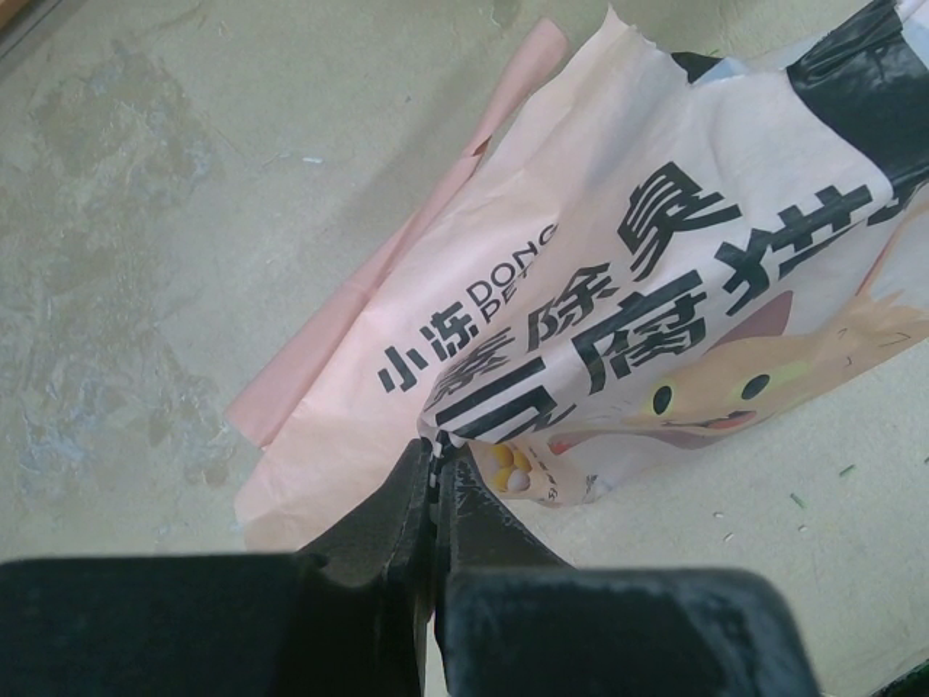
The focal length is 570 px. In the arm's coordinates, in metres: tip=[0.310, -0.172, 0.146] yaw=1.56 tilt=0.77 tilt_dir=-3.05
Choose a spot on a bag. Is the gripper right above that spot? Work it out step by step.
Bag: at (682, 247)
Where the gripper would land: (476, 388)
Gap right in the image ≈ 0.050 m
Gap up in the image ≈ 0.048 m
Image right, in the arm's axes = (cos(yaw), sin(yaw)) = (cos(1.56), sin(1.56)) = (0.011, 1.000)
Image up, in the arm's axes = (-sin(yaw), cos(yaw)) = (-1.000, 0.011)
Move = gap right × image right + gap up × image up = 0.050 × (0.011, 1.000) + 0.048 × (-1.000, 0.011) = (-0.047, 0.051) m
Target = tip + move = (0.310, -0.172) + (-0.047, 0.051) = (0.263, -0.121) m
Distance to move = √((-0.047)² + 0.051²) = 0.069 m
Lined up (within 0.02 m)? 0.069 ≥ 0.02, so no
